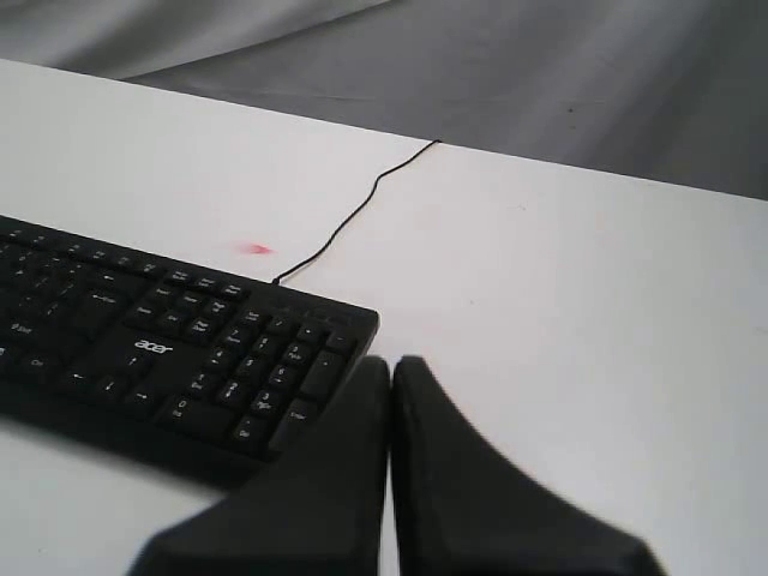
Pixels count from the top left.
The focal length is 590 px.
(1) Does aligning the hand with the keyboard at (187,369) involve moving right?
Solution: nope
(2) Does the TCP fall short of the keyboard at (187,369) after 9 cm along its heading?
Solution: yep
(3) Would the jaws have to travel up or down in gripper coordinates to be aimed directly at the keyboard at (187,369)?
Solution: down
